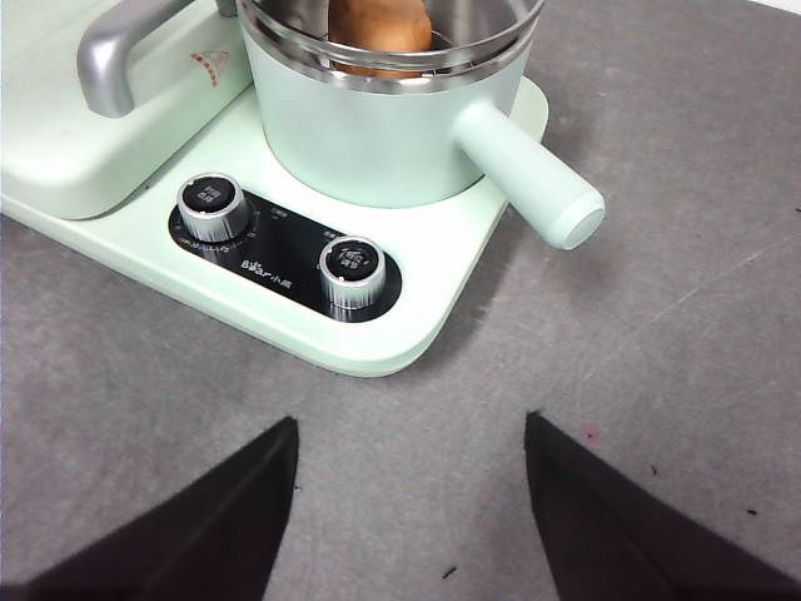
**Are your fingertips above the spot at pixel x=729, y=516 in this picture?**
Yep.

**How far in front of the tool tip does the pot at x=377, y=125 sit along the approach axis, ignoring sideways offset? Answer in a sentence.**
Along where the gripper points, the separation between its tips and the pot at x=377, y=125 is 7.2 in.

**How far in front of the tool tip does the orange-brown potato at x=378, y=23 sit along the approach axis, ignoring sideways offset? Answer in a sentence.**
Along where the gripper points, the separation between its tips and the orange-brown potato at x=378, y=23 is 8.5 in.

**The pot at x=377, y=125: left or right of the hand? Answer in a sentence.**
To grasp the pot at x=377, y=125, the jaws have to slide left.

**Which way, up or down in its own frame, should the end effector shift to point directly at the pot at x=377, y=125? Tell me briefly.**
Shift up.

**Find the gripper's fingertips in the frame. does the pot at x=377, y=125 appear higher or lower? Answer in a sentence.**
The pot at x=377, y=125 is higher in the frame.

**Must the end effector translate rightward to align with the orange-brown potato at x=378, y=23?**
Nope.

